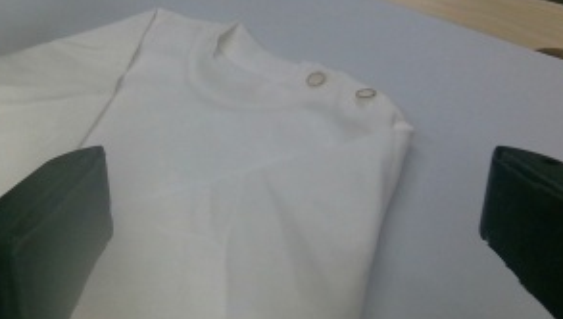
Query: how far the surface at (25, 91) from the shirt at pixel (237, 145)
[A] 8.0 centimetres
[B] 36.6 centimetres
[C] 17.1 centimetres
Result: [C]
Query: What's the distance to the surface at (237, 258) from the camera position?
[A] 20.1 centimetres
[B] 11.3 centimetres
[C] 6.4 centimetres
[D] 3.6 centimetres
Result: [A]
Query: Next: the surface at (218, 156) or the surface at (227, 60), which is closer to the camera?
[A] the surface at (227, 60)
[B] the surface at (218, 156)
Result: [B]
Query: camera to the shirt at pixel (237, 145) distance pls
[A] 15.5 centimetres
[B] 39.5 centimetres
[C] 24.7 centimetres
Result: [C]
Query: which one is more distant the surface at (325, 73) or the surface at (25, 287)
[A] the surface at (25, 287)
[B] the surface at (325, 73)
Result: [B]
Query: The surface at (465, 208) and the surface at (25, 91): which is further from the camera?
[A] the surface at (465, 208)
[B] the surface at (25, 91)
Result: [B]
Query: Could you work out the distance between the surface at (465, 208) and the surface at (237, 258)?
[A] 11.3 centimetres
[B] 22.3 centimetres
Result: [A]
